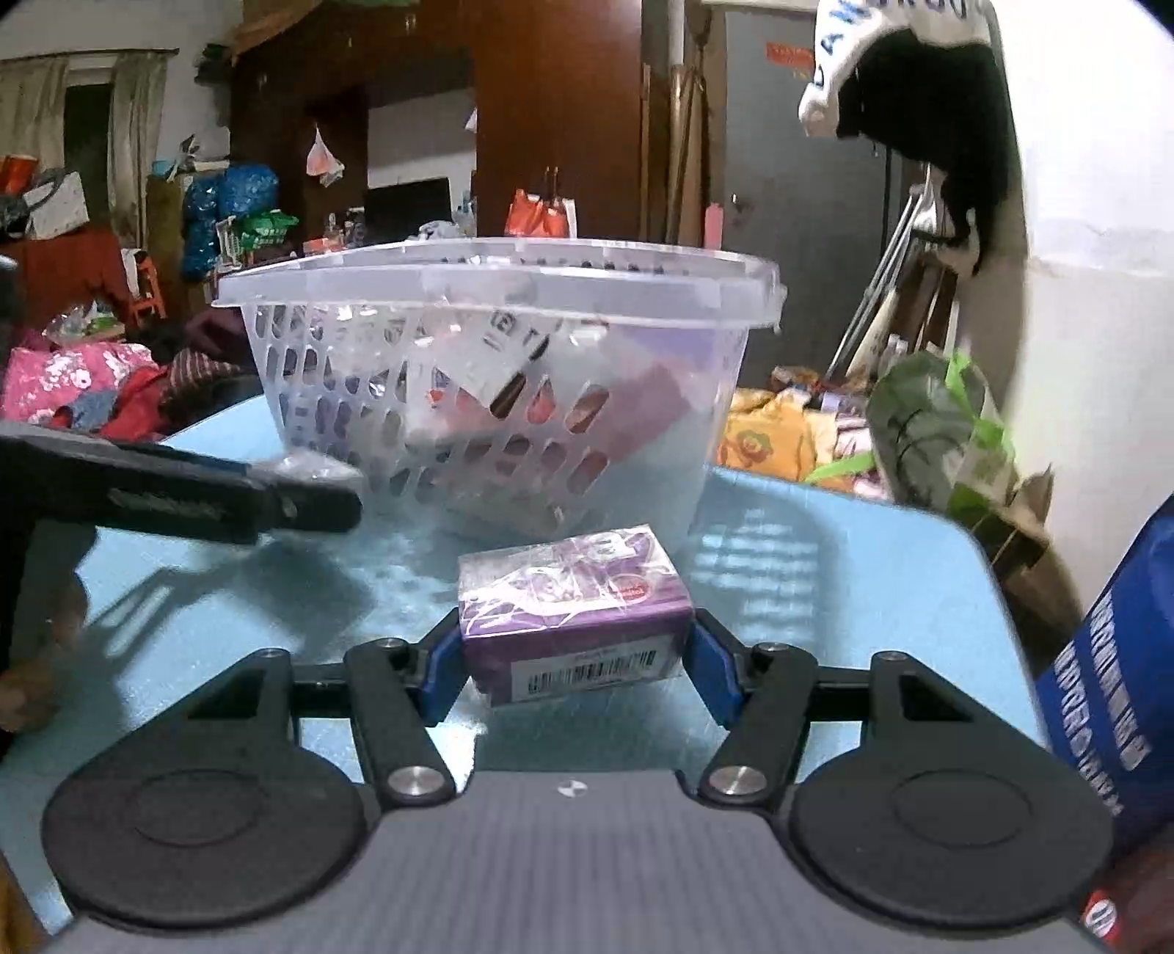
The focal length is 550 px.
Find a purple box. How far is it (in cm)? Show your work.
Location: (593, 610)
Edges: (462, 633), (688, 595)
Apparent size = sqrt((688 - 462)**2 + (633 - 595)**2) = 229 px
Actual size ~ 5.0 cm
Depth = focal length * actual size / apparent size = 550 * 5.0 / 229 = 12.0 cm
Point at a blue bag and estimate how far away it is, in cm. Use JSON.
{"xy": [246, 187], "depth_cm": 232.2}
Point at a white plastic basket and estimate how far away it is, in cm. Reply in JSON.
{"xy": [601, 352], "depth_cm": 18.1}
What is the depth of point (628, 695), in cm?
17.8
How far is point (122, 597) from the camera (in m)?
0.197
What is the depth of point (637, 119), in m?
1.912
